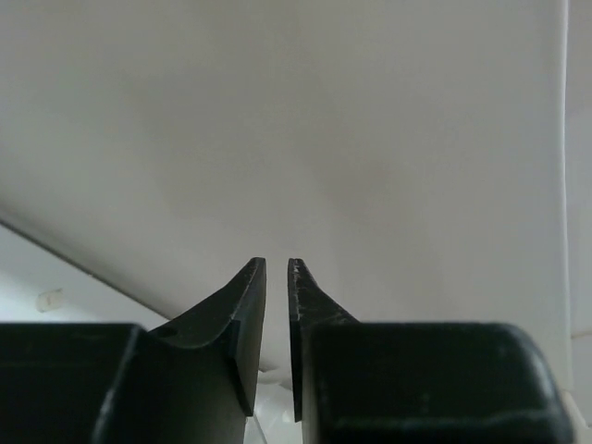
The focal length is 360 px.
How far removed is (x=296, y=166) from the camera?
360 mm

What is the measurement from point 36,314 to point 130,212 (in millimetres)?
142

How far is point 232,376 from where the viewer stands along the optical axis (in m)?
0.077

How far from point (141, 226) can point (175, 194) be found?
68mm

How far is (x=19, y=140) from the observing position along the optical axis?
332mm

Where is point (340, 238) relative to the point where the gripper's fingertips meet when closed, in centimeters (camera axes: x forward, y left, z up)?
(28.9, -6.8, 0.2)

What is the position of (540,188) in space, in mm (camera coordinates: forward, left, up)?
(378, -265, 39)

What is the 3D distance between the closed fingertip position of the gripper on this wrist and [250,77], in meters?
0.202

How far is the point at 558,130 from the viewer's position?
1.065 feet

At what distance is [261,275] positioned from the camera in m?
0.134

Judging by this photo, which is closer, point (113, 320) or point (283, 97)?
point (283, 97)

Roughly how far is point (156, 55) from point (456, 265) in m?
0.425

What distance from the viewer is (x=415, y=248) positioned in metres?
0.454

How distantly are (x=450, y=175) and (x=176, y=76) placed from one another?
27.6 cm

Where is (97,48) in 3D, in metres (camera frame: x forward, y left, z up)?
(0.277, 0.147, 0.136)

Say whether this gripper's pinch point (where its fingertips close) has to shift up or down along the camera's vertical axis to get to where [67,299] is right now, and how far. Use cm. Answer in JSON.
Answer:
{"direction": "down", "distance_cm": 6.7}

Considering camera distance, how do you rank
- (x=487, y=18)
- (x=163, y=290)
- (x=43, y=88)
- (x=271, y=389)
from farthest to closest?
(x=271, y=389)
(x=163, y=290)
(x=43, y=88)
(x=487, y=18)

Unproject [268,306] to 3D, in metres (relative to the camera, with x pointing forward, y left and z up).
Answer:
(0.546, 0.030, -0.122)

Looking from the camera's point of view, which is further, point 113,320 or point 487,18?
point 113,320

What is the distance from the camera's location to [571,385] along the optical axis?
0.821 meters

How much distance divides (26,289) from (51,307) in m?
0.032

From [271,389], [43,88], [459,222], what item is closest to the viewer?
[43,88]

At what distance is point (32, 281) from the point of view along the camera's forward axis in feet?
1.263

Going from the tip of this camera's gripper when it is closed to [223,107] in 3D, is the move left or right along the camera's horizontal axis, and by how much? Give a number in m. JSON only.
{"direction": "left", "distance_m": 0.052}

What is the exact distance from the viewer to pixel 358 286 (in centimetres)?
51.4

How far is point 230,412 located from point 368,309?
0.509 metres
